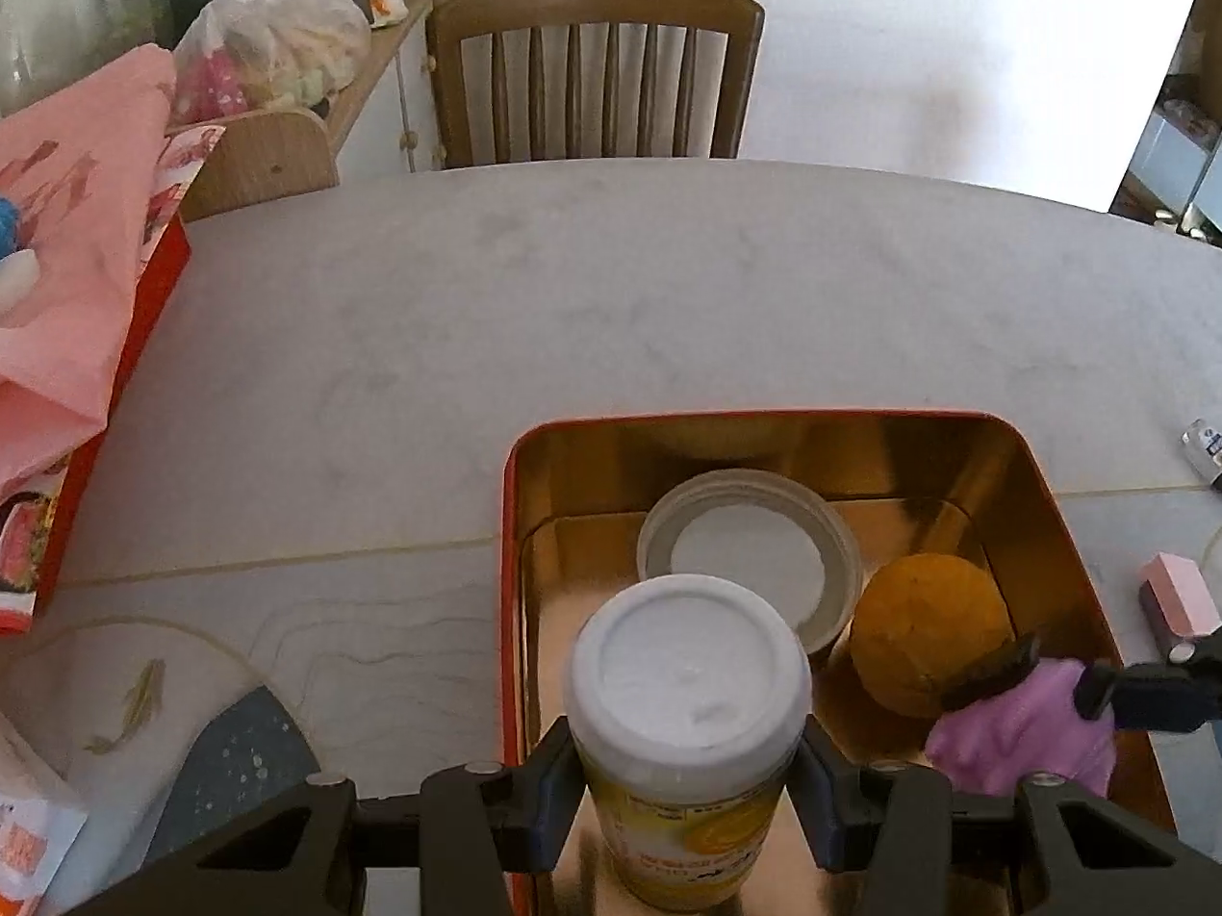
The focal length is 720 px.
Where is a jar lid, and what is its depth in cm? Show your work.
Location: (684, 681)
Edge pixels: (578, 638), (795, 738)
Size in pixels = √((795 − 578)² + (738 − 638)²) = 239 px
Physical size ≈ 4.1 cm
Depth = focal length × physical size / size in pixels = 720 × 4.1 / 239 = 12.4 cm
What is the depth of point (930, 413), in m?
0.241
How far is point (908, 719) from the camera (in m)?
0.241
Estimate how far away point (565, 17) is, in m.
0.755
